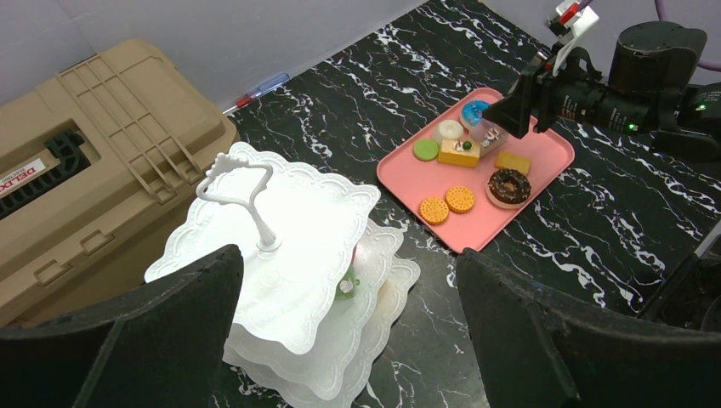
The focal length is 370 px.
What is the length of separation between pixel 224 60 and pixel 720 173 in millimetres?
888

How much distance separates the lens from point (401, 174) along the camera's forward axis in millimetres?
630

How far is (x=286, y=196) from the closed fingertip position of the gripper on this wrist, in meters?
0.187

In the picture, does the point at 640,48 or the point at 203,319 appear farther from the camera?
the point at 640,48

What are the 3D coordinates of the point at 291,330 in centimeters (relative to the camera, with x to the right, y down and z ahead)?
(-4.5, 8.9, 26.6)

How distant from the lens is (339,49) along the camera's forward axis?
2.557 ft

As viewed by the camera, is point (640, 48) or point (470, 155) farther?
point (470, 155)

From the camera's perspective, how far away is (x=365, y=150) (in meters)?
0.658

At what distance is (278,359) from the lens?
370 mm

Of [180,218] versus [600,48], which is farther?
[600,48]

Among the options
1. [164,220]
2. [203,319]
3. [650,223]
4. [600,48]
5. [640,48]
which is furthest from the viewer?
[600,48]

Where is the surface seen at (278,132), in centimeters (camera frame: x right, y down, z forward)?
(-13.9, -13.9, 67.9)

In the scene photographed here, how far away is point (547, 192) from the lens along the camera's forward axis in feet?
2.023

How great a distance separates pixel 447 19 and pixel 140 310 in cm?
90.4

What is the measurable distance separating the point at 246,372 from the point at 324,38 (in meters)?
0.630

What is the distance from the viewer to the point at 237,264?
0.143 metres

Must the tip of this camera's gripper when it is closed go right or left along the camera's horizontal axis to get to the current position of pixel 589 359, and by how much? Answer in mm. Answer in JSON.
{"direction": "right", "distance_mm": 45}

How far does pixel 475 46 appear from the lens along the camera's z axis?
2.560 ft

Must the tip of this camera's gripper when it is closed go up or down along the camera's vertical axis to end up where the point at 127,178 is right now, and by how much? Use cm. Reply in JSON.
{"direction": "up", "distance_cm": 4.8}

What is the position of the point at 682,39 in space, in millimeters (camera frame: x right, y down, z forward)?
(317, -162, 351)

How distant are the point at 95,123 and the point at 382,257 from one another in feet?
1.180

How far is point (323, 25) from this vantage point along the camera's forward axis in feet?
2.393

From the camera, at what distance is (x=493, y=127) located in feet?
2.103

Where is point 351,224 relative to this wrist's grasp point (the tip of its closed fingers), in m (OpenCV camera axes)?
(0.001, -0.003, 0.154)

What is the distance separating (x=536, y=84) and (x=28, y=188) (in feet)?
1.962

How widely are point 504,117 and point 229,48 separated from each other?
0.473 metres

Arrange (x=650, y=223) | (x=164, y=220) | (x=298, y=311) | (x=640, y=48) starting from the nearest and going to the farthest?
(x=298, y=311), (x=640, y=48), (x=164, y=220), (x=650, y=223)
